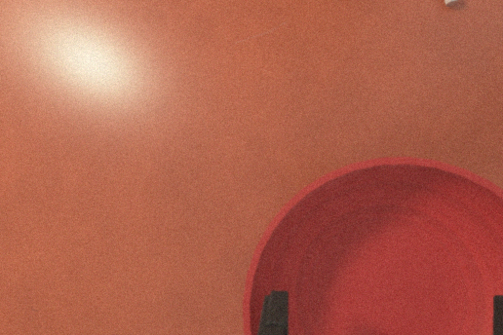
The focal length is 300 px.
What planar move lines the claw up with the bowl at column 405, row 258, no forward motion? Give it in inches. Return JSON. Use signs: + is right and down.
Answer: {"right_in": 0.6, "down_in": -0.7}
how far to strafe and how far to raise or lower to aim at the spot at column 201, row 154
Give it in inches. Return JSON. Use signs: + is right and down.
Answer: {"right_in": -3.5, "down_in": -2.7}
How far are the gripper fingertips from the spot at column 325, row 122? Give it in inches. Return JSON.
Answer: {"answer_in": 3.8}
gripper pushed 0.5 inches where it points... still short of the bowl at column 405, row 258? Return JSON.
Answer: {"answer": true}
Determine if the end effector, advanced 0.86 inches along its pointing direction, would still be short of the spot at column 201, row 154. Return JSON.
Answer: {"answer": true}
